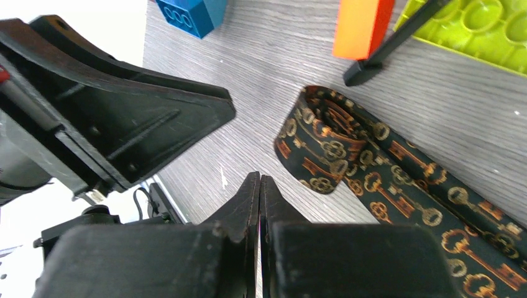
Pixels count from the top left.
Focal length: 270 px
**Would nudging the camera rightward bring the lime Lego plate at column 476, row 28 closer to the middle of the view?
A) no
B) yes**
B) yes

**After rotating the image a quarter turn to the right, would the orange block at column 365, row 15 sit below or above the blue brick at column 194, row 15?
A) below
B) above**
A) below

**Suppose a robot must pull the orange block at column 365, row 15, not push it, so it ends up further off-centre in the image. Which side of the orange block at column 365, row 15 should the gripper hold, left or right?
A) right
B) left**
A) right

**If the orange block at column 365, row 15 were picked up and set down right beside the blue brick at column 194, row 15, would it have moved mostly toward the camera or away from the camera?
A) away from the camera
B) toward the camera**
A) away from the camera

